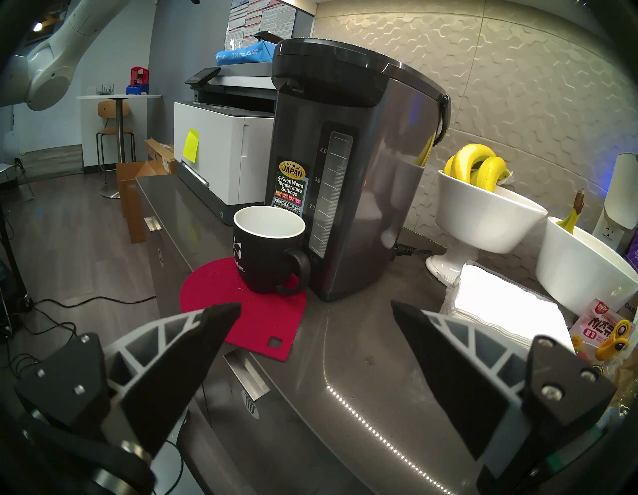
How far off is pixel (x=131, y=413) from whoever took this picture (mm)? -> About 51 millimeters
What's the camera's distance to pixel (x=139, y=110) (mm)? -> About 2762 millimeters
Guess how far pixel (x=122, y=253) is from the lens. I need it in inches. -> About 63.2 inches
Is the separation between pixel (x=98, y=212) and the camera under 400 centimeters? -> Yes
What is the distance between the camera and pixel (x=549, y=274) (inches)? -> About 13.1 inches
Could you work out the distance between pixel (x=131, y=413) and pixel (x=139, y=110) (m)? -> About 3.953 meters
